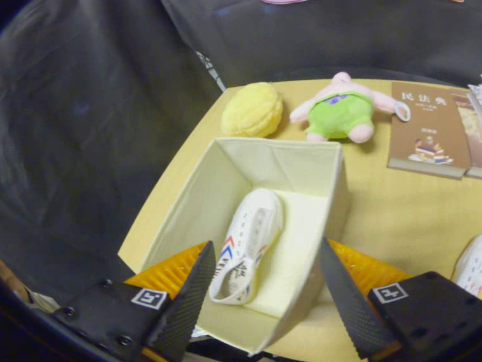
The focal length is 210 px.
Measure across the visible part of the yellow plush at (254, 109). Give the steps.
True size ≈ 15.4 cm
Opposite edges: (223, 109), (283, 110)
Apparent size = √((283 − 223)² + (110 − 109)²) = 60 px
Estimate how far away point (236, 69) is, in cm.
81.1
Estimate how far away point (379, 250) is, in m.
0.276
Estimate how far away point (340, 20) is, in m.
0.491
